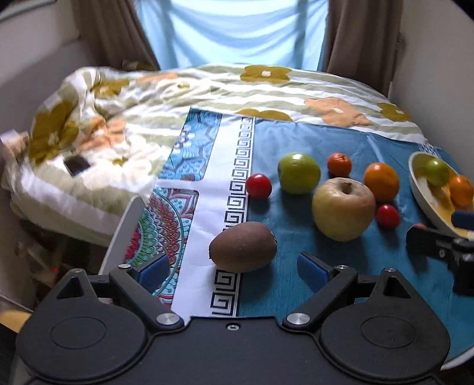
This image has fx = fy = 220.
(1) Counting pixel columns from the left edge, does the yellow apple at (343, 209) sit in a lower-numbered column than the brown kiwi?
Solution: No
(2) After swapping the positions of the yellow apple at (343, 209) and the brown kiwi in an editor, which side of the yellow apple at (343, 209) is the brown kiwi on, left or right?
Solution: Right
